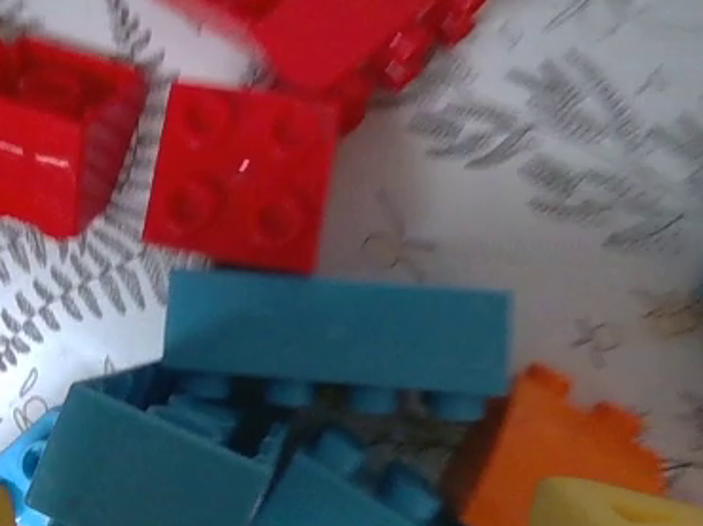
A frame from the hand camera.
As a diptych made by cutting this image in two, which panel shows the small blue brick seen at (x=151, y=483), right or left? left
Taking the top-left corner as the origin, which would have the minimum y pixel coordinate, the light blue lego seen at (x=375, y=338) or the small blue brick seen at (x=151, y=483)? the light blue lego
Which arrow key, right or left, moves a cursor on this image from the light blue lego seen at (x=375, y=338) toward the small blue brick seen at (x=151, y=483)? left
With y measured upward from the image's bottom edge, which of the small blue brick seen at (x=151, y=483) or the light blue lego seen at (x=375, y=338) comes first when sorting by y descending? the light blue lego
